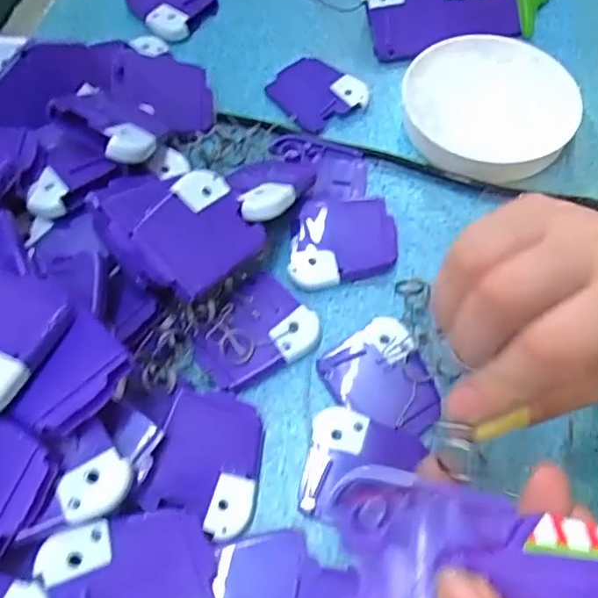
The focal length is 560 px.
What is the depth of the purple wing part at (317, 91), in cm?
37.8
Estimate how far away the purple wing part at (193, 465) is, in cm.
26.3
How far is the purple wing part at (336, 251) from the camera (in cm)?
32.0
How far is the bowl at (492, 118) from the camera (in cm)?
35.6
